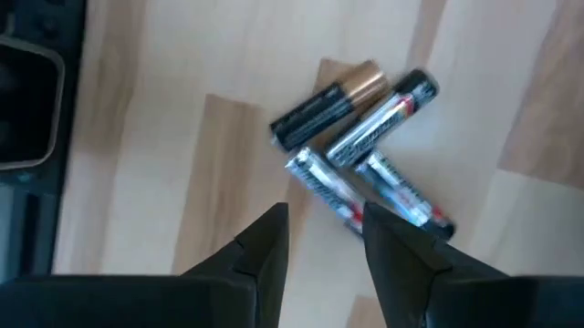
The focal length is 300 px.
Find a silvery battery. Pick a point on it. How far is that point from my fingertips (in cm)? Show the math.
Where the fingertips would meet: at (322, 217), depth: about 10.9 cm
Silvery battery: at (307, 165), depth: about 11.5 cm
Ahead = object depth - fingertip depth = 11.5 - 10.9 = 0.6 cm
Right of the fingertips: about -0.6 cm
Down from the fingertips: about -1.9 cm
Total distance = sqrt(ahead^2 + right^2 + down^2) = sqrt(0.6^2 + (-0.6)^2 + (-1.9)^2) = 2.1 cm
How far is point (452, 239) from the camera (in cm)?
13.4
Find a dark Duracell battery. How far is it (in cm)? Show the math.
Location: (361, 86)
Edge pixels: (272, 139), (382, 74)
Size in the image = sqrt((382 - 272)^2 + (139 - 74)^2) = 128 px
Actual size: about 5.1 cm
Distance from the camera = focal length * actual size / size in the image = 300 * 5.1 / 128 = 12.0 cm
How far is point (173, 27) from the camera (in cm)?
12.1
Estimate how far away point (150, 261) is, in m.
0.14
